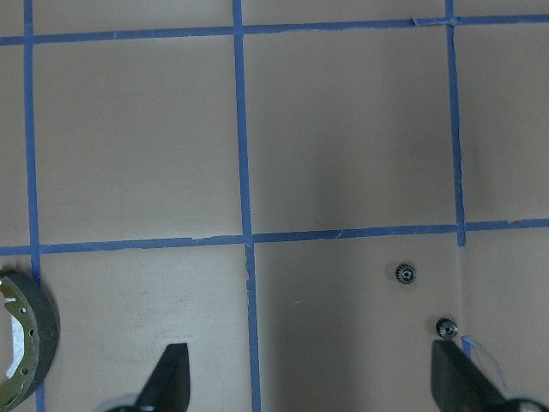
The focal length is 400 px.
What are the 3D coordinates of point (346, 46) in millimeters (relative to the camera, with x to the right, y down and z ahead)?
(81, -186, 459)

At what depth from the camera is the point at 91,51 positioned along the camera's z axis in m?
0.46

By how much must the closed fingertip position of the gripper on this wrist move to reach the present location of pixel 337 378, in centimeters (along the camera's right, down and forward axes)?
(5.6, 13.6, 28.9)

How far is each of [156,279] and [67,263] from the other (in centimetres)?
10.2

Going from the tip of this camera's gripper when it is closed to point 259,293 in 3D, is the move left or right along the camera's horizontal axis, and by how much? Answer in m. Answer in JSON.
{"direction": "left", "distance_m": 0.032}

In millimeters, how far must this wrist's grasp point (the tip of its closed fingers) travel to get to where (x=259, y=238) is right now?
295

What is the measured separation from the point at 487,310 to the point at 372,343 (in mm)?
137

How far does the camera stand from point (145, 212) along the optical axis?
1.482 ft

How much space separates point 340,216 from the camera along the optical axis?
0.45m

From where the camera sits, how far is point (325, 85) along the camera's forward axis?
0.46 m

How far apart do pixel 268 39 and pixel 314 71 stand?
6.4 cm

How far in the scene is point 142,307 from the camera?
1.472ft

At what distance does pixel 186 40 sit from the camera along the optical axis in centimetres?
45.7

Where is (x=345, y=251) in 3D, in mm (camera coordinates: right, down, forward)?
(78, 49, 453)

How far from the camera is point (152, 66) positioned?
1.496 ft

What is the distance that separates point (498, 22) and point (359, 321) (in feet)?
1.25

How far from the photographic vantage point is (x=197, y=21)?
458mm

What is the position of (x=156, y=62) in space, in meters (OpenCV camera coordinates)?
(-0.138, -0.167, 0.456)

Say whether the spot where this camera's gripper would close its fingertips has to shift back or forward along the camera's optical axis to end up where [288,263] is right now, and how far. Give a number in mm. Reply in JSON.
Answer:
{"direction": "forward", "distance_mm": 292}

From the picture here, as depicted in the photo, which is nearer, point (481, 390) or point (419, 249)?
point (481, 390)

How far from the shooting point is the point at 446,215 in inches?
17.92

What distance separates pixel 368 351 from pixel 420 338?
0.06m

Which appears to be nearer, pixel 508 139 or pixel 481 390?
pixel 481 390

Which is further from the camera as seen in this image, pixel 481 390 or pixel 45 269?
pixel 45 269
